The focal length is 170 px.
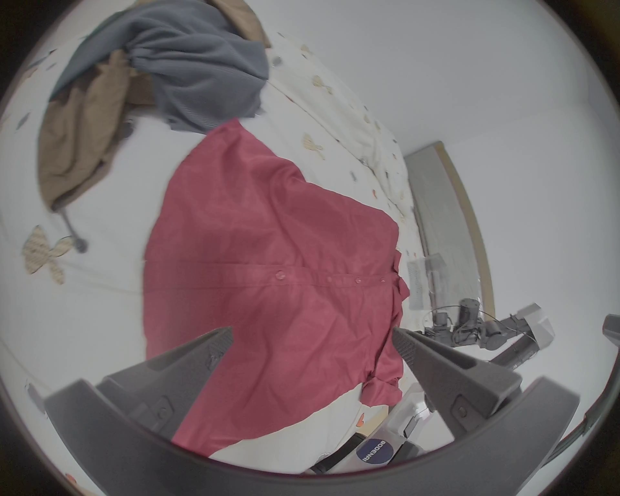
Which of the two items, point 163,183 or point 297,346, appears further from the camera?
point 297,346

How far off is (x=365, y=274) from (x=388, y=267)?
9.6 centimetres

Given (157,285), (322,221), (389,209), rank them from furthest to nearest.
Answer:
(389,209)
(322,221)
(157,285)

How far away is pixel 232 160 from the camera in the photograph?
20.6 centimetres

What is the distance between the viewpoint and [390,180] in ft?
2.13

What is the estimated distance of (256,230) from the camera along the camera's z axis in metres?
0.21

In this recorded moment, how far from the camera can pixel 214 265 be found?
17.3 cm

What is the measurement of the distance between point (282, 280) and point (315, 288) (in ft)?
0.21

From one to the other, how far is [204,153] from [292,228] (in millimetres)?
169

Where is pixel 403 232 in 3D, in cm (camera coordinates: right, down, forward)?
(45.1, -7.5, 74.6)

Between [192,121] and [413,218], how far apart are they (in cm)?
124.6

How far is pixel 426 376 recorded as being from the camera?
0.172 ft

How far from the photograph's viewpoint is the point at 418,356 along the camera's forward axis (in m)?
0.06

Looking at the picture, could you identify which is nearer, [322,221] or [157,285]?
[157,285]

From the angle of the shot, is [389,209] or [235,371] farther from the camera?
[389,209]

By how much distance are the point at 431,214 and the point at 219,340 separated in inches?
52.80

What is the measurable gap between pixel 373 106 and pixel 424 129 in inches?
19.26

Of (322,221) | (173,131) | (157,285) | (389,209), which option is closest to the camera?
(157,285)

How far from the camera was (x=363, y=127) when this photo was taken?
500mm

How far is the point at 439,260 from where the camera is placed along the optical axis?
0.54m

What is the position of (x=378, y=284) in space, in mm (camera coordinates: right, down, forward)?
(174, 92, 404)

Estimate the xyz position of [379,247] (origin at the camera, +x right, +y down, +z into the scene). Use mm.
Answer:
(169, -2, 387)

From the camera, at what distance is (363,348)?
1.044 feet
